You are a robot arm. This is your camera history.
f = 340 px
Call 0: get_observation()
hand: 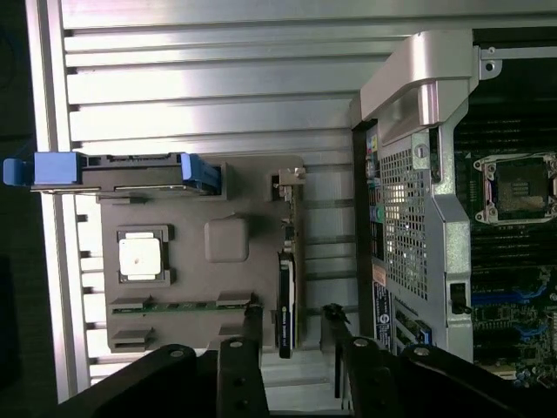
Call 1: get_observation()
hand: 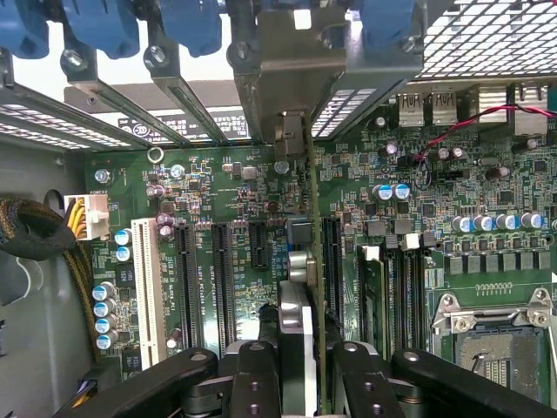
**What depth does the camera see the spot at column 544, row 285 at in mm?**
Around 199 millimeters.

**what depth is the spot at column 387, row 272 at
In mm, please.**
Approximately 194 millimeters.

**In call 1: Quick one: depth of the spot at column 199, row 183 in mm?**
Somewhere near 192 millimeters.

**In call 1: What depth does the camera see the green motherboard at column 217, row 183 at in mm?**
Looks like 192 millimeters.

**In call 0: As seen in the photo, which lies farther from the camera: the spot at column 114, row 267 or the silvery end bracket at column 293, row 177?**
That would be the spot at column 114, row 267.

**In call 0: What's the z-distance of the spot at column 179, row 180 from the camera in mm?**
220 millimeters from the camera.

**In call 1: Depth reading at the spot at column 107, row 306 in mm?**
The spot at column 107, row 306 sits about 186 millimeters away.

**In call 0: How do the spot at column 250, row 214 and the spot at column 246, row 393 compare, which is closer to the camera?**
The spot at column 246, row 393 is closest.

